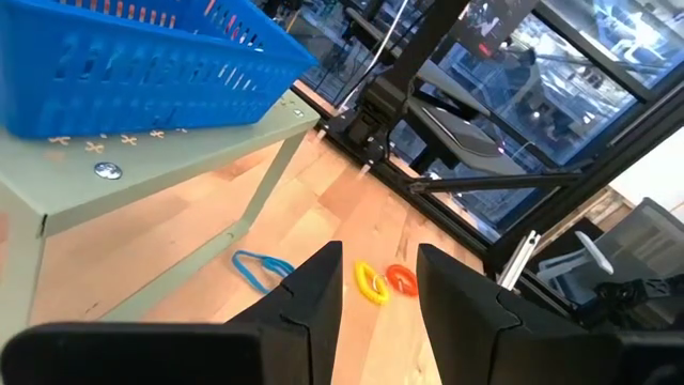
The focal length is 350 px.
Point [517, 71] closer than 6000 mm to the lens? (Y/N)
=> Y
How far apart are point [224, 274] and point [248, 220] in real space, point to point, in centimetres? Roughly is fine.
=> 7 cm
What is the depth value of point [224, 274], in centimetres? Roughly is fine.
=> 32 cm
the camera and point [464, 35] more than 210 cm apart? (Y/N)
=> N
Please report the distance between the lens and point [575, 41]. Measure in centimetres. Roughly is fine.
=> 269 cm
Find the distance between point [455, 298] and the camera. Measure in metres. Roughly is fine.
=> 0.08 m
